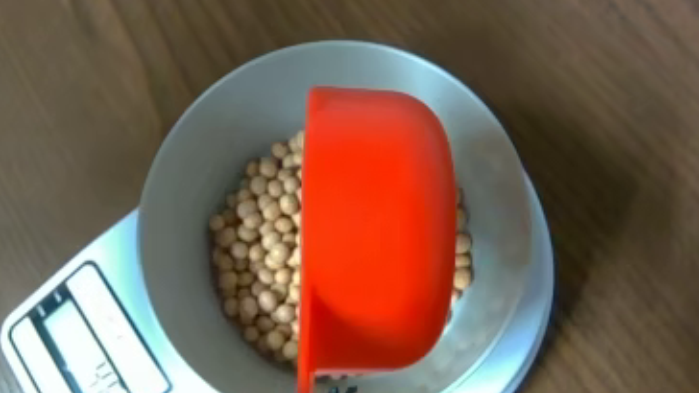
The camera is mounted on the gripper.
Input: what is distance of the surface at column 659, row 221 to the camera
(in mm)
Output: 259 mm
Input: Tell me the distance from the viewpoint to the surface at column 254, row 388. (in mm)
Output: 190 mm
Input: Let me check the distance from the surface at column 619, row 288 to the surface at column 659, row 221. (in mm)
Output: 32 mm
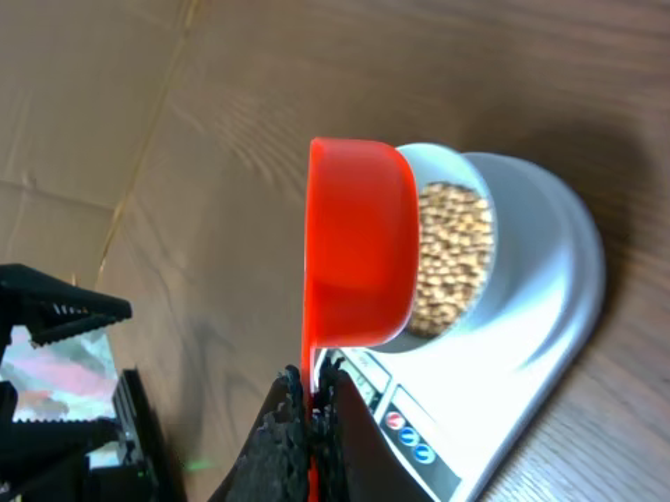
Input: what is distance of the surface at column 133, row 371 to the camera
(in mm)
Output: 704 mm
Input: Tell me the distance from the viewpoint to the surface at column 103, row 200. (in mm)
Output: 903 mm
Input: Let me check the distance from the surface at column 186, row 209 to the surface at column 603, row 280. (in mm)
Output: 573 mm
